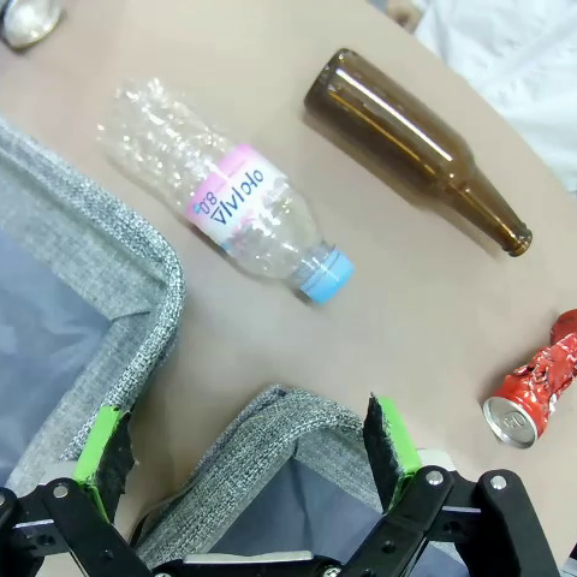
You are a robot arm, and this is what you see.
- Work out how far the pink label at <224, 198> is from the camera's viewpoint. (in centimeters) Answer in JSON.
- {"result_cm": 24.2}
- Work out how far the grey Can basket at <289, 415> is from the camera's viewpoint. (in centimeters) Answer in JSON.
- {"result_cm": 17.9}
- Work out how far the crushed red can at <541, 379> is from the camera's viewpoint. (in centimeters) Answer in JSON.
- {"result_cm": 25.8}
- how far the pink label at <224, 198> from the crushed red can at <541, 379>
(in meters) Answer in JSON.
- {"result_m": 0.256}
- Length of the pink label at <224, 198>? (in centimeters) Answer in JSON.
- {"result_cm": 5.6}
